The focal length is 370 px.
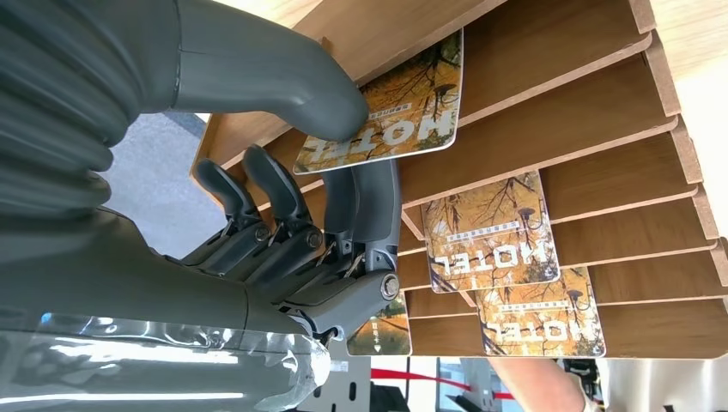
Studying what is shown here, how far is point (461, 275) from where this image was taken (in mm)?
162

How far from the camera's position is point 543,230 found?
0.145 metres

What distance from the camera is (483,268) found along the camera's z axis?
0.514 ft

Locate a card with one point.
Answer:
(386, 106)

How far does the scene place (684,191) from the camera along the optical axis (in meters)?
0.126

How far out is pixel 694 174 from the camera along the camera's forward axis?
0.402 feet
